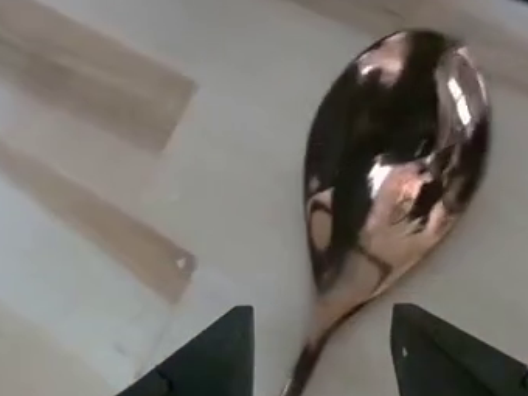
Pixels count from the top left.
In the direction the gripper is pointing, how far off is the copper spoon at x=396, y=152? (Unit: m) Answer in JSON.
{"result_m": 0.016}

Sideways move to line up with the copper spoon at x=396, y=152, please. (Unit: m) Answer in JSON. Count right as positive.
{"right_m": 0.015}

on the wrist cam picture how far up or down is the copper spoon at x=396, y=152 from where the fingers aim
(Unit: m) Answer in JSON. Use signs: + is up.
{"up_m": 0.035}

